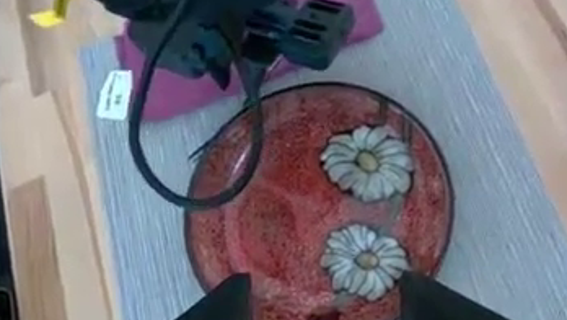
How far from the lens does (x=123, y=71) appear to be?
0.538 meters

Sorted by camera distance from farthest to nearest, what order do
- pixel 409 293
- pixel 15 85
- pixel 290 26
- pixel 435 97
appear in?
pixel 15 85 > pixel 435 97 > pixel 290 26 > pixel 409 293

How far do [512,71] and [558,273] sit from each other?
16.5 cm

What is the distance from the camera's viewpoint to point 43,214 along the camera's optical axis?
50.4 cm

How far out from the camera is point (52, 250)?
48.7 cm

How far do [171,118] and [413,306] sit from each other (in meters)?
0.432

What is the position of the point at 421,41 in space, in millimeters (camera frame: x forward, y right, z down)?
(466, 118, -100)

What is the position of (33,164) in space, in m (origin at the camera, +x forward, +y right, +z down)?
(0.528, -0.250, 0.005)

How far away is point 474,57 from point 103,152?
1.134ft

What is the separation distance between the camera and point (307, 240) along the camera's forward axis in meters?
0.421

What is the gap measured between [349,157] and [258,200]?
8.3cm

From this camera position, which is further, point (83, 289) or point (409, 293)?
point (83, 289)

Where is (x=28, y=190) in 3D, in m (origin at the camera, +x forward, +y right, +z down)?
(0.518, -0.251, 0.030)

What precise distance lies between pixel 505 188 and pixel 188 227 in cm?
25.7

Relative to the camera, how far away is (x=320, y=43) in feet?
1.133

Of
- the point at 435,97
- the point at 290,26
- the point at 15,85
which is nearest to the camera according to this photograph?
the point at 290,26

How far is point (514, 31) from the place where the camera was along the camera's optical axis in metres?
0.447

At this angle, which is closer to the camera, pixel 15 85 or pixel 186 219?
pixel 186 219

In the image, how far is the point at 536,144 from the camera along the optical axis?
1.346 ft

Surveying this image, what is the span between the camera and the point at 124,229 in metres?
0.475

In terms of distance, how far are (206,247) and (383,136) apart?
17.2cm

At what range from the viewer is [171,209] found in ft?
1.542

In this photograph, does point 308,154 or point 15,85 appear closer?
point 308,154
